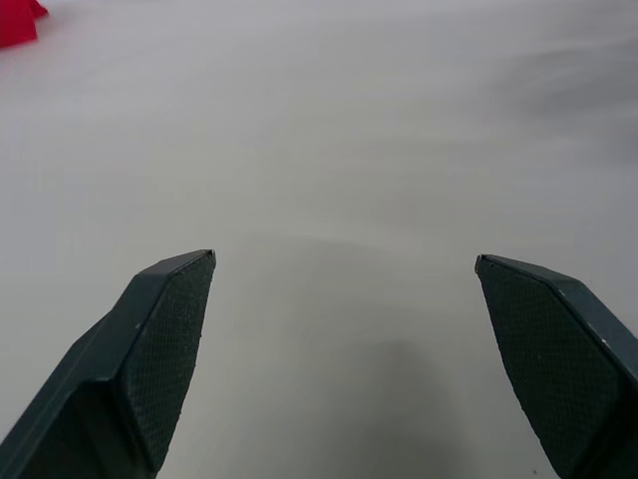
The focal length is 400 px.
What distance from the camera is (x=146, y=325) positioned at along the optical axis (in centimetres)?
6.3

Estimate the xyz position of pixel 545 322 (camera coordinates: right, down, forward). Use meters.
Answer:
(0.042, 0.015, 0.072)

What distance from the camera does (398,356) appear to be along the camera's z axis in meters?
0.11

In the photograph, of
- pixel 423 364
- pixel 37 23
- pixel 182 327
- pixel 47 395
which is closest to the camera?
pixel 47 395

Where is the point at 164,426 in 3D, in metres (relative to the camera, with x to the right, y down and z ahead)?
(-0.027, 0.033, 0.069)

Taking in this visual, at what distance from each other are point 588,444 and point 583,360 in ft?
0.04

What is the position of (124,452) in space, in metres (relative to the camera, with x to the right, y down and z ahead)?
(-0.031, 0.034, 0.061)

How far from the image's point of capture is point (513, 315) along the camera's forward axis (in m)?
0.08

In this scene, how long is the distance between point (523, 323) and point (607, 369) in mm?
21

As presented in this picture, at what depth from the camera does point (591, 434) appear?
0.202 ft

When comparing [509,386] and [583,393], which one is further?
[509,386]

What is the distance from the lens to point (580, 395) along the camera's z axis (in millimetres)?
64

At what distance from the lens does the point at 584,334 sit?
0.06m

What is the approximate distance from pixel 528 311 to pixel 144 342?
0.234 ft

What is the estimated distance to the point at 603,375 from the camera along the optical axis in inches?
2.34

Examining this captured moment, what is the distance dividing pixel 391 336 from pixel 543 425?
0.05 m

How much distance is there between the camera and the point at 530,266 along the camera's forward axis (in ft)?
0.28

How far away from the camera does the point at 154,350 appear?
2.57 inches

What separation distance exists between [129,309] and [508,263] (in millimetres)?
78

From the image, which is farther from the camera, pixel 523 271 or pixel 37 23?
pixel 37 23

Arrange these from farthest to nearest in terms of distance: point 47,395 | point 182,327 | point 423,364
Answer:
point 423,364, point 182,327, point 47,395

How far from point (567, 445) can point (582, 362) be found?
1.5 cm

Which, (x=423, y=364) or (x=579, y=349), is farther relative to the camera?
(x=423, y=364)
